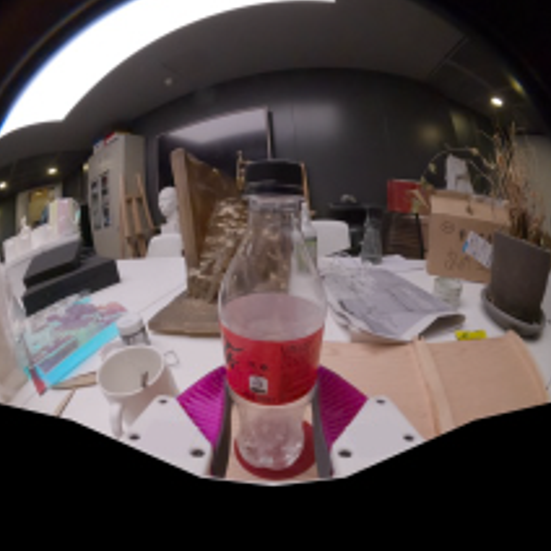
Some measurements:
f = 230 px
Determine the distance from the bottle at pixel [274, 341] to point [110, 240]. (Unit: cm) approx 335 centimetres
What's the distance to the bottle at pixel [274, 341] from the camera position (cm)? Approximately 9 centimetres.
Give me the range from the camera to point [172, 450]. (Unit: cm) Close to 6 centimetres.
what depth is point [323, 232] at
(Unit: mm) I'd estimate 1536 millimetres.
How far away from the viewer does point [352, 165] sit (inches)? Roughly 81 inches from the viewpoint.
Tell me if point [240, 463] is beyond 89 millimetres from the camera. Yes
